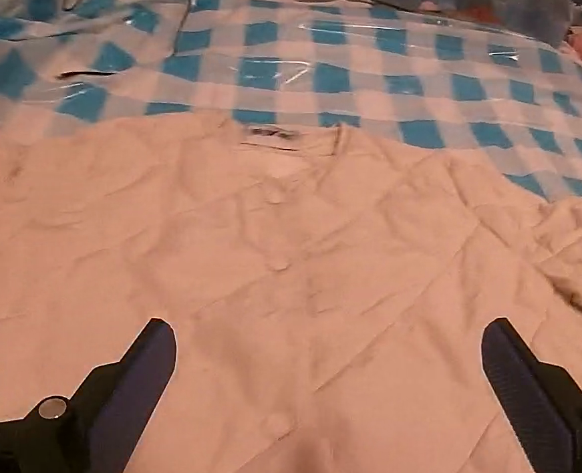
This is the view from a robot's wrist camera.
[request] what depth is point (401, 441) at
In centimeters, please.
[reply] Approximately 20.7 cm
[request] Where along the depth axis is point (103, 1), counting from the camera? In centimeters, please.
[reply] Approximately 49.7 cm
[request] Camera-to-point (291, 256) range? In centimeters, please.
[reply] Approximately 30.8 cm
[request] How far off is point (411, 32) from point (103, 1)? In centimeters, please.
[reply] Approximately 52.0 cm
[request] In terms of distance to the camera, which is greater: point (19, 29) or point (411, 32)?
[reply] Point (411, 32)
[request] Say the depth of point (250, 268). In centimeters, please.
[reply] Approximately 28.7 cm
